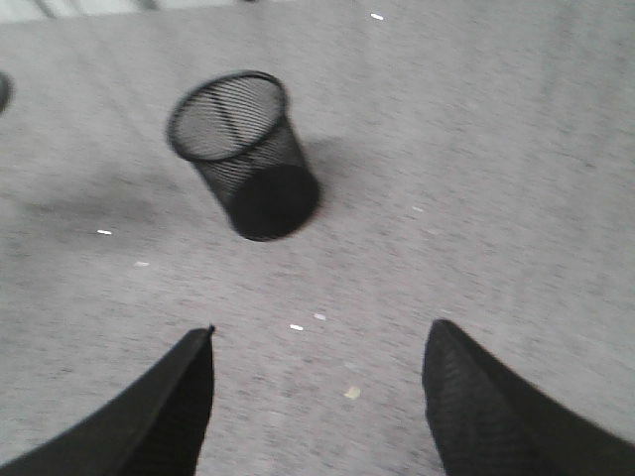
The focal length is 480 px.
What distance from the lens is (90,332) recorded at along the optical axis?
37.0cm

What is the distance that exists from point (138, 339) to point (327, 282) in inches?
5.70

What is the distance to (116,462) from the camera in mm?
64

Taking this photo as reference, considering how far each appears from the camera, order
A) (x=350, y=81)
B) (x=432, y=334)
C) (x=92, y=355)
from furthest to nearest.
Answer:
(x=350, y=81)
(x=92, y=355)
(x=432, y=334)

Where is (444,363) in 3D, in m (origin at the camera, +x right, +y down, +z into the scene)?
(0.025, 0.027, 0.099)

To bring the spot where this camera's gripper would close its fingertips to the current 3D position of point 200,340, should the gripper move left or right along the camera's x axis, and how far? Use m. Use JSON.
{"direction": "left", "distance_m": 0.026}

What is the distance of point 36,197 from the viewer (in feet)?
1.610

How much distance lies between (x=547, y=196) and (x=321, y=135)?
19.7 centimetres

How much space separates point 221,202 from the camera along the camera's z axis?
14.42 inches

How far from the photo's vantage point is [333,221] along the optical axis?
1.240 feet

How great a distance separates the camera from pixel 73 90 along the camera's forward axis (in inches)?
23.82

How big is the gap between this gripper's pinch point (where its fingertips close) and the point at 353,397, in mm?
188

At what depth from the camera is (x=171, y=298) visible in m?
0.371

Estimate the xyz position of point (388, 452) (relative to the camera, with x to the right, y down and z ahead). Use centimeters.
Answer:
(3.7, 12.3, 26.8)

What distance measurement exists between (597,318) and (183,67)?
49.6cm

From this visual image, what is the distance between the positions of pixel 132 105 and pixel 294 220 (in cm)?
29.3

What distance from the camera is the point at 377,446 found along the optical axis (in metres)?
0.271

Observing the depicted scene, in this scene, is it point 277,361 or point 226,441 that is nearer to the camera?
point 226,441

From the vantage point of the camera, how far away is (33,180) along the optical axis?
509 mm

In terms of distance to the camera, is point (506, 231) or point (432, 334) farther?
point (506, 231)

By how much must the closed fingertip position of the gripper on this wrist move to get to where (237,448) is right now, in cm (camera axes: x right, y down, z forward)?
(-5.0, 9.9, 17.3)

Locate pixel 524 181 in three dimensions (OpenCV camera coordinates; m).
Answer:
(0.148, -0.033, 0.356)

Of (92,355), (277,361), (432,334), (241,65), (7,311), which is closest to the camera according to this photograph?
(432,334)

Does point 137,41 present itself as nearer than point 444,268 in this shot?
No

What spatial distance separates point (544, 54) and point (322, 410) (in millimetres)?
357

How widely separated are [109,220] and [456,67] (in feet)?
1.141

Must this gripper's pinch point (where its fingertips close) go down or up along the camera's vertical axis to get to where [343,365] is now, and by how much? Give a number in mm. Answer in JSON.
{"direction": "down", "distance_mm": 54}
